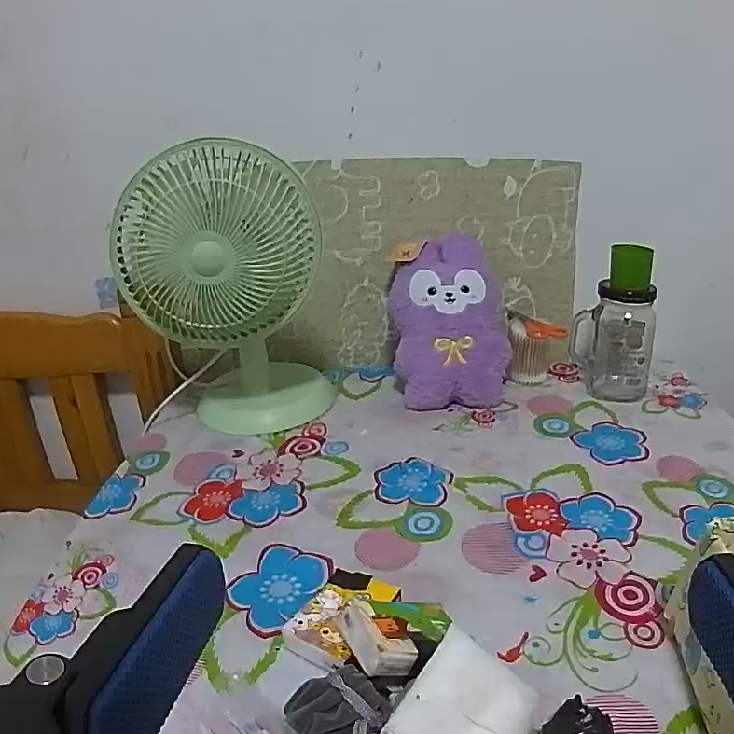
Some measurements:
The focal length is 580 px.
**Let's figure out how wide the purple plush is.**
That'd be about 139 millimetres.

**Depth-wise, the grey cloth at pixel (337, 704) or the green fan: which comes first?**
Closer: the grey cloth

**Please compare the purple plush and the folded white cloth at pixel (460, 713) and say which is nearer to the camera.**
Should be the folded white cloth.

